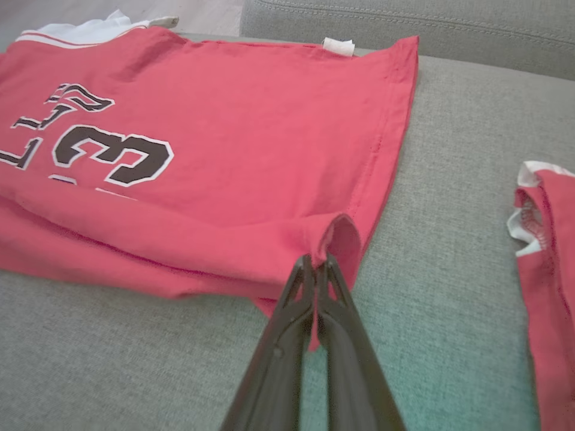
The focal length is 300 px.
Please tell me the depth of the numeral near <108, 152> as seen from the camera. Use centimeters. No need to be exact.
21 centimeters
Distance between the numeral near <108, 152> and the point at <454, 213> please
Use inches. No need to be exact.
9 inches
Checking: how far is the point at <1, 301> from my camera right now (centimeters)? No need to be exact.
17 centimeters
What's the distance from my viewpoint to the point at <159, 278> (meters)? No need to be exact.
0.15 meters
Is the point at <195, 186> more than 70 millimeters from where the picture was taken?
yes
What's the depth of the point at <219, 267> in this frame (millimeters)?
135 millimeters
